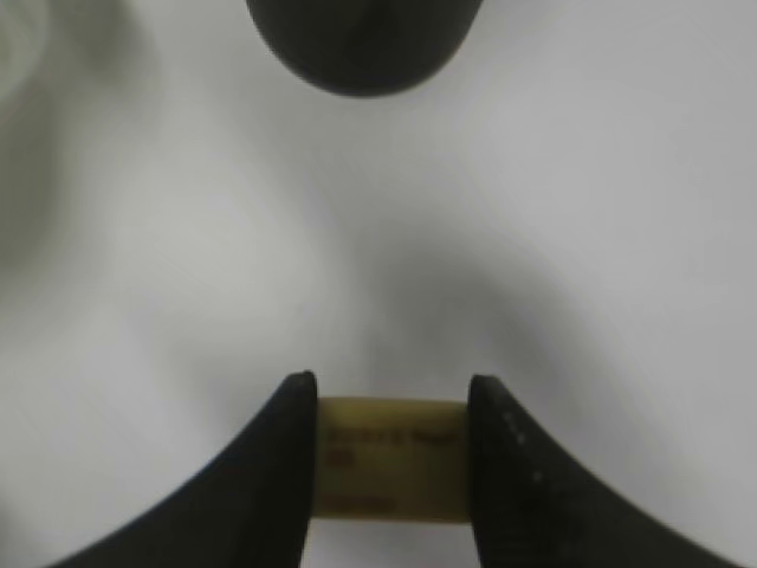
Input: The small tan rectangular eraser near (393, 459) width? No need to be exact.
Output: About 3 centimetres
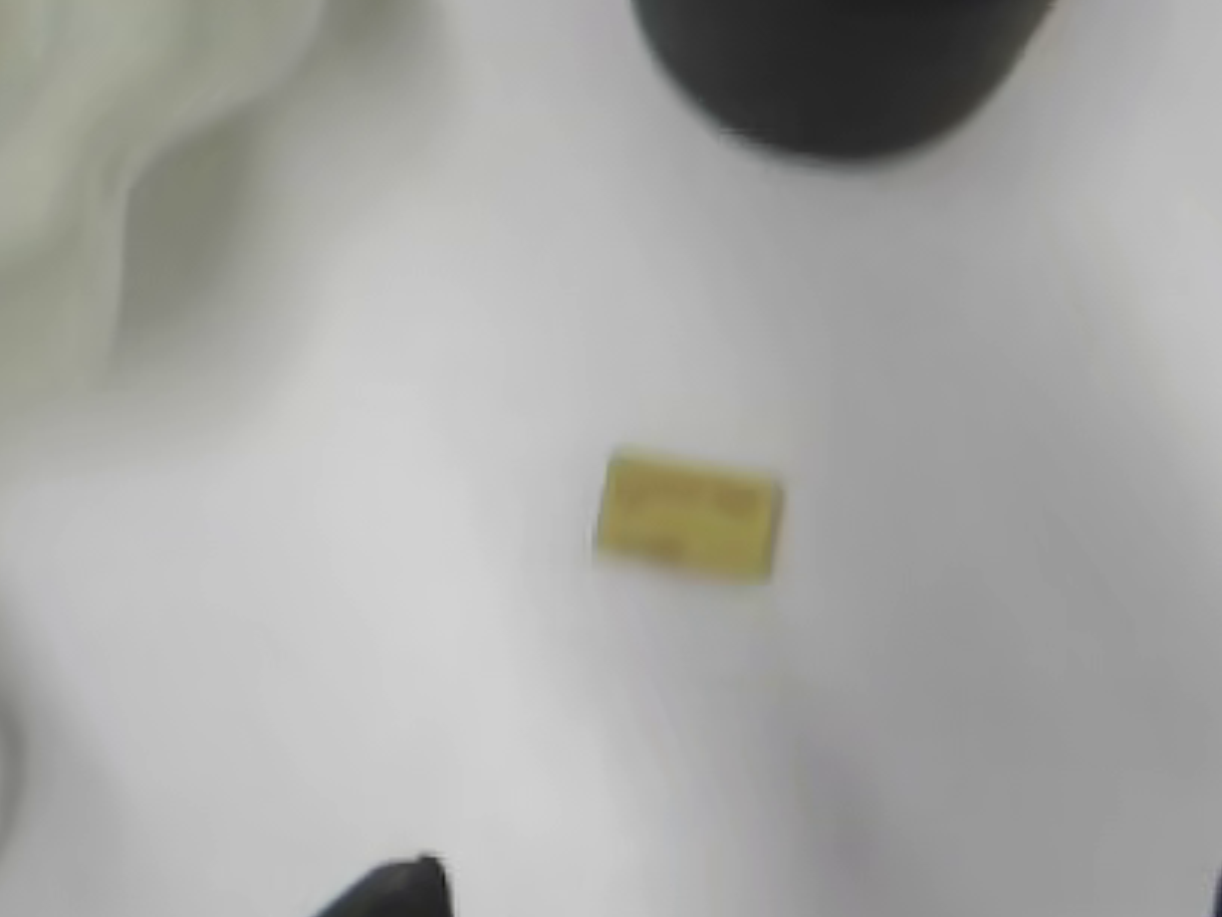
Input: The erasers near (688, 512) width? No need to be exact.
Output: About 2 centimetres
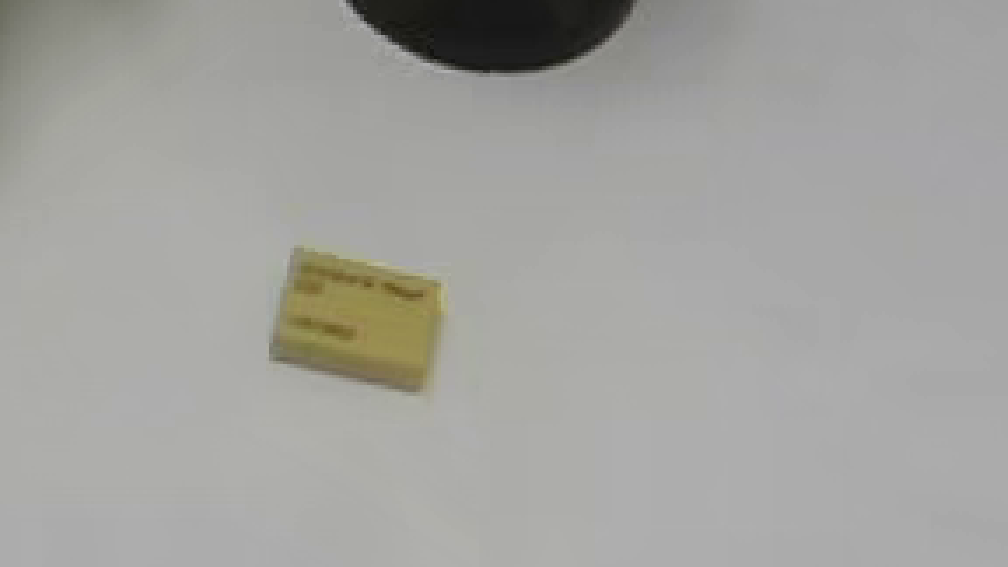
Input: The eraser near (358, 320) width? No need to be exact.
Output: About 3 centimetres
